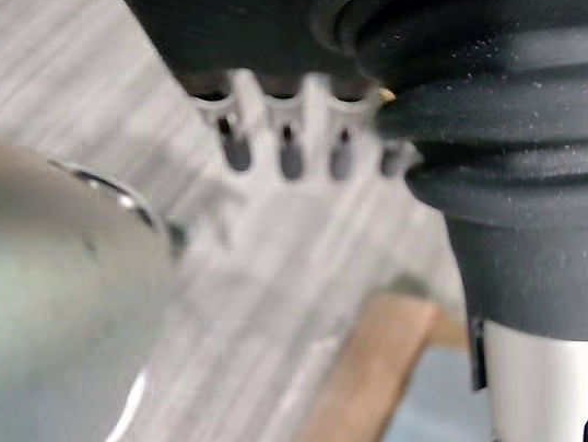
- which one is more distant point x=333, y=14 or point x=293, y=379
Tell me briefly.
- Point x=293, y=379, I'd say.
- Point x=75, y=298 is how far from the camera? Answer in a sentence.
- It's 12.5 centimeters away.
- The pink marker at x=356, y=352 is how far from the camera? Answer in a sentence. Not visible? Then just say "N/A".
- N/A
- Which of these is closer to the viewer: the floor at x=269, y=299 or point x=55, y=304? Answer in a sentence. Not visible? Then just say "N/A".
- Point x=55, y=304 is nearer.
